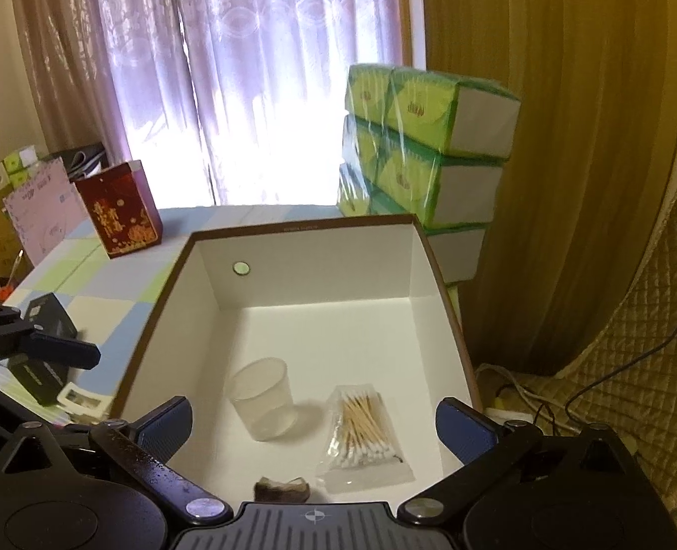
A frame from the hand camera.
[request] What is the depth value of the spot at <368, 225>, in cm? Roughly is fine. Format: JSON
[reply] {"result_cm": 39}
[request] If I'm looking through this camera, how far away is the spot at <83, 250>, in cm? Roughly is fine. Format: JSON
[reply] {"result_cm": 62}
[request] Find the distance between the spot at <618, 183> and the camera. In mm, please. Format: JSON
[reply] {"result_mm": 528}
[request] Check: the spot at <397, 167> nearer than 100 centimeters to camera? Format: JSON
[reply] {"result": true}
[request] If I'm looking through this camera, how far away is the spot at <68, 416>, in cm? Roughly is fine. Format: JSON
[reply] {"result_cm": 33}
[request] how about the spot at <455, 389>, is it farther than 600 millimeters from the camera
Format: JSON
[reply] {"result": false}
